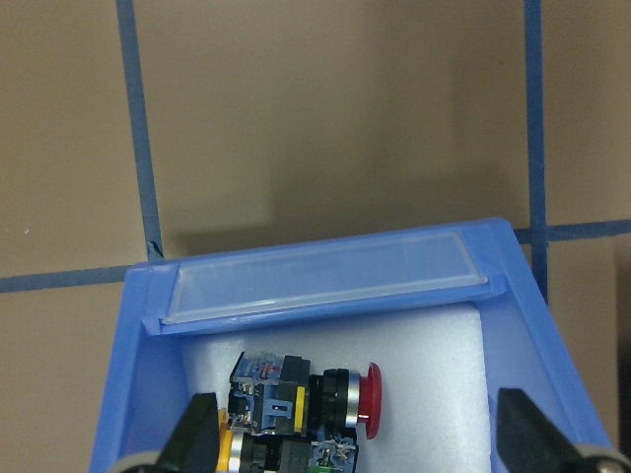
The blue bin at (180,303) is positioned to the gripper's left.
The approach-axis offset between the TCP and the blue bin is 6.3 cm.
